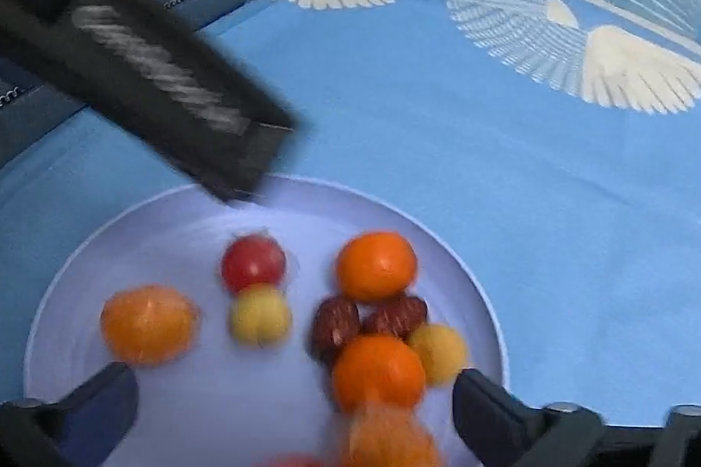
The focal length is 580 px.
In this image, the depth of the tan round fruit at (259, 311) is roughly twenty-four centimetres.
